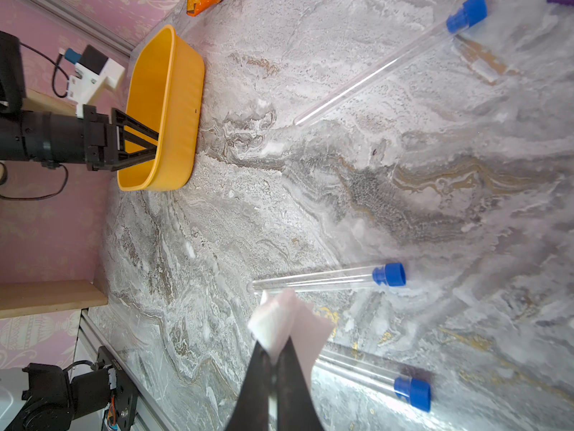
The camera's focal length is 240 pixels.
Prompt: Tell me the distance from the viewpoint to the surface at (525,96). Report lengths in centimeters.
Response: It's roughly 16.0 centimeters from the lens.

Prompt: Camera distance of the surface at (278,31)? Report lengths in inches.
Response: It's roughly 11.9 inches from the lens.

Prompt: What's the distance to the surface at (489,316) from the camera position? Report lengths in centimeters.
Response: Around 15.9 centimeters.

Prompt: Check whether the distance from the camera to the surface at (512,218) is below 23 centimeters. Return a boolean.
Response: true

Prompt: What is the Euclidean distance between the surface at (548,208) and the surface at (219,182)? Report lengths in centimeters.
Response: Roughly 31.5 centimeters.

